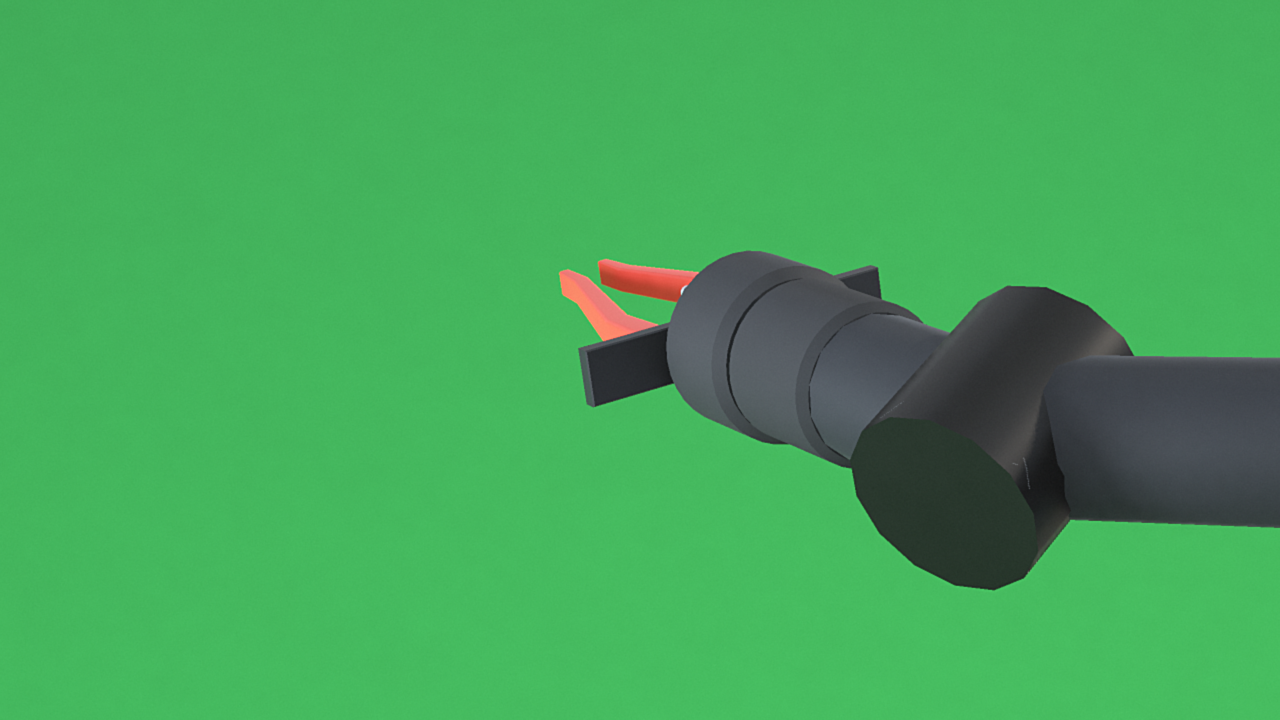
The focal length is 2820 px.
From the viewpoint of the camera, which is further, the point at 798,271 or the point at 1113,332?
the point at 798,271

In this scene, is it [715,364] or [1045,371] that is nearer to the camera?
[1045,371]

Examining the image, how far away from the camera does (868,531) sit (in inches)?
108.14

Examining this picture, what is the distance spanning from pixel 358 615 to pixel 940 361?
1901mm

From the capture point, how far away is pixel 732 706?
2.59 metres

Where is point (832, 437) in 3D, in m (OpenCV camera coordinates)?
(0.060, 0.024, 0.880)

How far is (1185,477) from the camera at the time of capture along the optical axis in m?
0.79

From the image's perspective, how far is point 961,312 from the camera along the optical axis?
9.756 ft

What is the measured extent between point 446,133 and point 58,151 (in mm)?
437

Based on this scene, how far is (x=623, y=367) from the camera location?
37.38 inches

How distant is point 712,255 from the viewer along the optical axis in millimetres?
3042

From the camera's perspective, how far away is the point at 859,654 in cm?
263.4

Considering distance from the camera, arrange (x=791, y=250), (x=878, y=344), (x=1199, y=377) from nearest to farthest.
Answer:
(x=1199, y=377)
(x=878, y=344)
(x=791, y=250)

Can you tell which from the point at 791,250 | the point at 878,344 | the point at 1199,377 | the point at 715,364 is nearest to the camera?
the point at 1199,377

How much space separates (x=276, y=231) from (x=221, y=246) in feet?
0.20

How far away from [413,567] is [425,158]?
61.8 cm

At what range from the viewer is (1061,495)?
804 mm

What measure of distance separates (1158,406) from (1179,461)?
17 mm

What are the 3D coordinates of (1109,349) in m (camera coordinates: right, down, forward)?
(0.137, -0.003, 0.824)

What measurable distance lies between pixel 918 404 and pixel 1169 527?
2.00 meters

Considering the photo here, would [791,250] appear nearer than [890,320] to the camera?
No

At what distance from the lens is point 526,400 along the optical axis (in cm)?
288.2

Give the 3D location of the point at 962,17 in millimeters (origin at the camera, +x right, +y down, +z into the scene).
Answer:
(383, -407, 3347)
